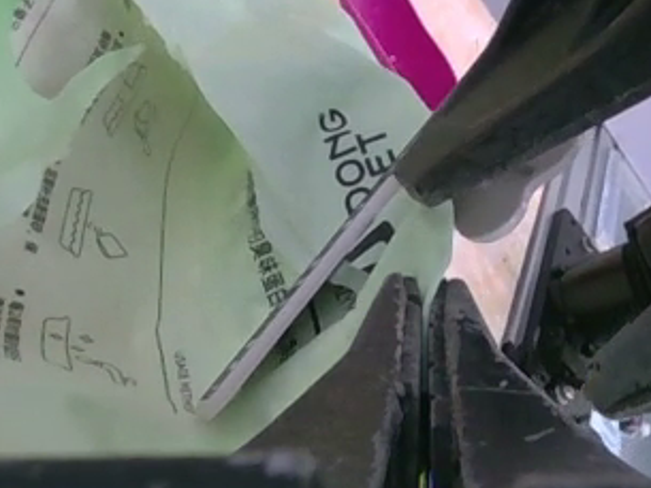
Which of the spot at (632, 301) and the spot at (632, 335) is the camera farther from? the spot at (632, 301)
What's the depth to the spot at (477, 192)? about 15.2 centimeters
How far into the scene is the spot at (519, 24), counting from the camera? about 15.3 centimeters
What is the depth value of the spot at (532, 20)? about 15.1 centimeters
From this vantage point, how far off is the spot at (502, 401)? about 9.2 centimeters
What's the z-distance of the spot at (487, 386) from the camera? about 9.6 centimeters
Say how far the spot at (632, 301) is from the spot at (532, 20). about 48.7 centimeters
